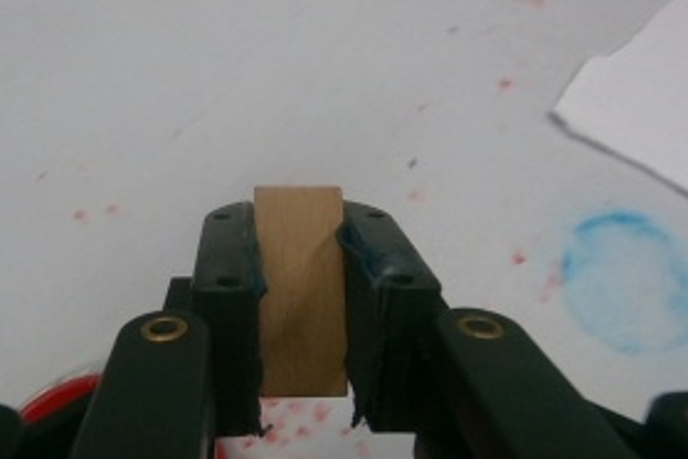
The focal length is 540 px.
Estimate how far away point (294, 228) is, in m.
0.100
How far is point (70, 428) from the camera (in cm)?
7.2
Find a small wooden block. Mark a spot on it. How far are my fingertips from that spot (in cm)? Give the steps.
Where the fingertips would meet: at (290, 261), depth ≈ 10.8 cm
Small wooden block: at (302, 294), depth ≈ 10.0 cm
Ahead = object depth - fingertip depth = 10.0 - 10.8 = -0.8 cm
Right of the fingertips ≈ 0.2 cm
Down from the fingertips ≈ 0.7 cm
Distance = √(ahead² + right² + down²) = √((-0.8)² + 0.2² + 0.7²) = 1.1 cm
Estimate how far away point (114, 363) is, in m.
0.069
